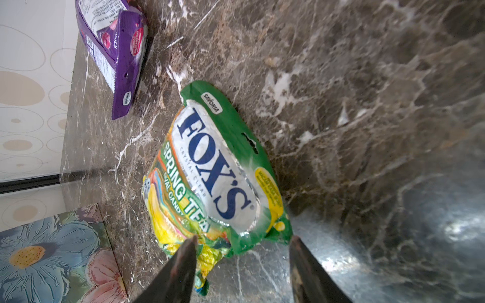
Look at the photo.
how much further forward from the fingertips to the packet at 211,192
(Unit: millimetres)
Answer:
20 millimeters
how far left-right is the packet at 211,192 relative to the hand
(Unit: millimetres)
Answer:
17 millimeters left
Give the vertical distance between the gripper's pointing direction and the packet at 211,192 in the hand-mounted camera view. (Unit: millimetres)
Answer:
20 millimeters up
